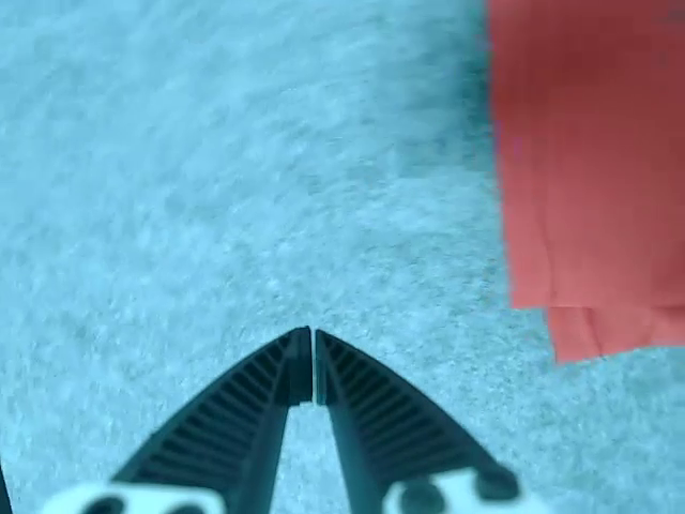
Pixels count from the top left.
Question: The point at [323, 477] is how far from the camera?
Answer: Roughly 272 millimeters

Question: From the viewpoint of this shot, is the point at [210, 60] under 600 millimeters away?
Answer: Yes

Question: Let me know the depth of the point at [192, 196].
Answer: Roughly 261 millimeters

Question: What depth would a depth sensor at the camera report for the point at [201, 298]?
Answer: Roughly 272 millimeters

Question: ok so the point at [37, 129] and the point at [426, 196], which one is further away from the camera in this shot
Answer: The point at [37, 129]

